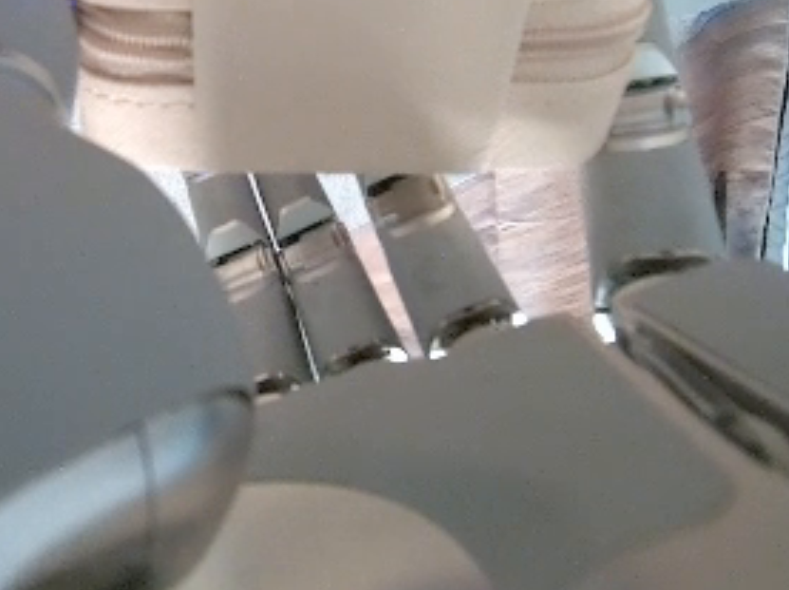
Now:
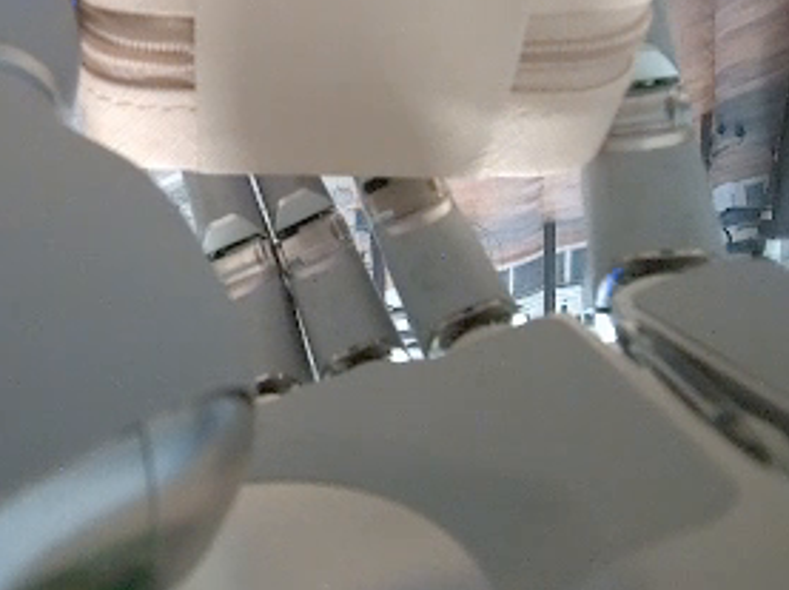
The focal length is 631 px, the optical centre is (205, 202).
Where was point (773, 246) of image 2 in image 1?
hidden
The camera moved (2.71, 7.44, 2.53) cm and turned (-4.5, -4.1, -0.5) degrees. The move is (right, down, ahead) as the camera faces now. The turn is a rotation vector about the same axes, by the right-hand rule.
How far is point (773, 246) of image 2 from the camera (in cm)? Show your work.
Same point in image 1: hidden, so can't triangulate
Depth ~ 68.3 cm
